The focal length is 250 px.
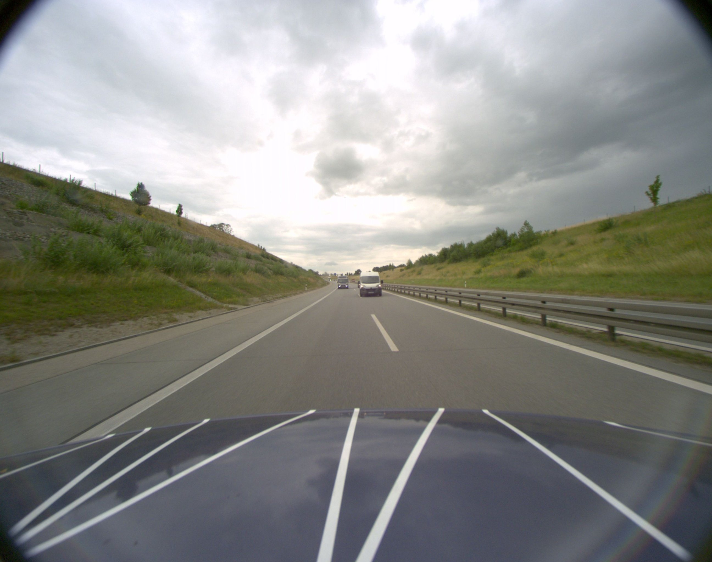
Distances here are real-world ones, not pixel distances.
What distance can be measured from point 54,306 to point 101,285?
3031 mm

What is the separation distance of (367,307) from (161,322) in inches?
387

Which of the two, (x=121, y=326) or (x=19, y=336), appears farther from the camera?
(x=121, y=326)

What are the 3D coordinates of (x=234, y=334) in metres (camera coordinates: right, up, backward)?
(-4.10, -1.69, -8.38)

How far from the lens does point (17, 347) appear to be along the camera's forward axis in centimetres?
613

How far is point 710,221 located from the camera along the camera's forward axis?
2322cm

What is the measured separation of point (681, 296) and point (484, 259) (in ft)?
143

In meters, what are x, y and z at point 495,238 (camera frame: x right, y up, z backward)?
(34.42, 11.23, -62.23)

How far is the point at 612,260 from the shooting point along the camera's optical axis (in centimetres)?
2562

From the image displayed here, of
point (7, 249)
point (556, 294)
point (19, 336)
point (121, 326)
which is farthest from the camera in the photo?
point (556, 294)

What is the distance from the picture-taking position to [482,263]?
55.8 meters

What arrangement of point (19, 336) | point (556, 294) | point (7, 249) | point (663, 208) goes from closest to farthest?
point (19, 336) → point (7, 249) → point (556, 294) → point (663, 208)

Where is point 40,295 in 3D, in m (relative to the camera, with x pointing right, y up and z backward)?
(-10.52, -0.37, -8.30)

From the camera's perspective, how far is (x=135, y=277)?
1336 cm

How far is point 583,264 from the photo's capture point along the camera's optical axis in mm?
26327

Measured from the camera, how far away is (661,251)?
22006 millimetres

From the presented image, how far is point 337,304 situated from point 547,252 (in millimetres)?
40098

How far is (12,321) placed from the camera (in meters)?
6.82

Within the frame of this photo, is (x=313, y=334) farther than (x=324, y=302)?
No

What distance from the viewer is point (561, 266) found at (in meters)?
30.9

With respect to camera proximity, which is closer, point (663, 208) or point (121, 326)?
point (121, 326)

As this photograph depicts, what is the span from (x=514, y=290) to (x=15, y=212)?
43.5 meters

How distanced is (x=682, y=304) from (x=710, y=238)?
11.7 m
